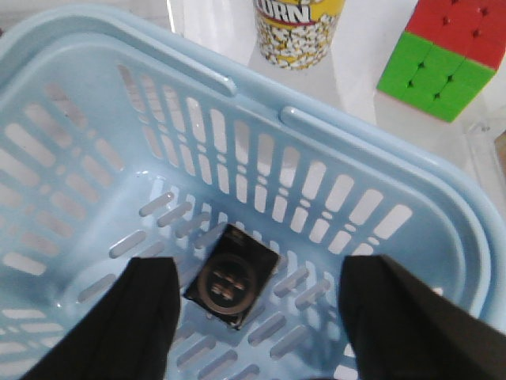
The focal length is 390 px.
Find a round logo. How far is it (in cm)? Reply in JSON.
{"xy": [231, 283], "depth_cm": 34.0}
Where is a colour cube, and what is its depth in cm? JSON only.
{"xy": [443, 59], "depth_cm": 36.7}
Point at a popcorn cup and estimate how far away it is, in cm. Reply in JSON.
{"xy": [300, 27], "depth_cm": 38.4}
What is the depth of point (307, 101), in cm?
22.1
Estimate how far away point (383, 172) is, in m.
0.222
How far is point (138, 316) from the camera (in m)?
0.087
